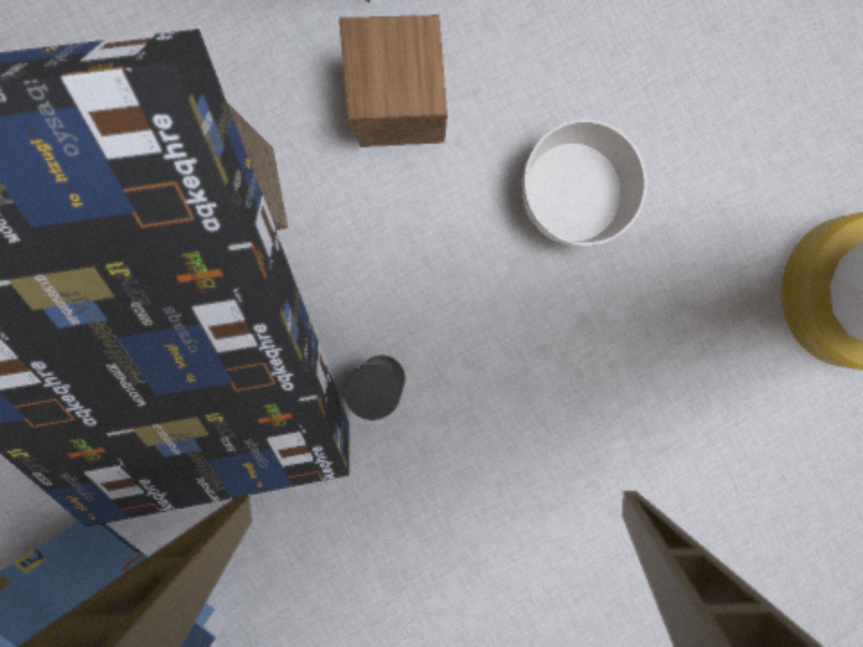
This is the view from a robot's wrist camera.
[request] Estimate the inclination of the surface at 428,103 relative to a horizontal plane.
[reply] 0 deg.
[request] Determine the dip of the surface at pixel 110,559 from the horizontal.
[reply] 90 deg.
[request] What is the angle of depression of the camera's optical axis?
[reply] 88 deg.
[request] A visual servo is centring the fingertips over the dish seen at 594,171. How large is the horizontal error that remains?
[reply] 13.7 centimeters.
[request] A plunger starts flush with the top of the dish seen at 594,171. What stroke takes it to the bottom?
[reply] 2.5 centimeters.
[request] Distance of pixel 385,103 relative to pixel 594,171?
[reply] 11.9 centimeters.
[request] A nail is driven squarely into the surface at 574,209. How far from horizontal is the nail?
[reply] 90 deg.
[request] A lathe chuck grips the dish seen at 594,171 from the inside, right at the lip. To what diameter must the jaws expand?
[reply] 6.0 centimeters.
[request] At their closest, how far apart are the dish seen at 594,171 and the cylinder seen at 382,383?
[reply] 10.2 centimeters.
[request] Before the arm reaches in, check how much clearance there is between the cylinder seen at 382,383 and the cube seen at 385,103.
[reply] 11.1 centimeters.
